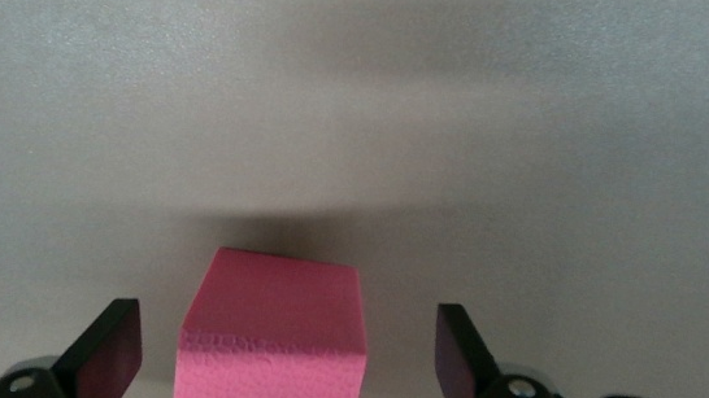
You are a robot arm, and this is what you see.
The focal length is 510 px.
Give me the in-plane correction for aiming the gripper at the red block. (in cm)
0.5 to the left, 0.1 down

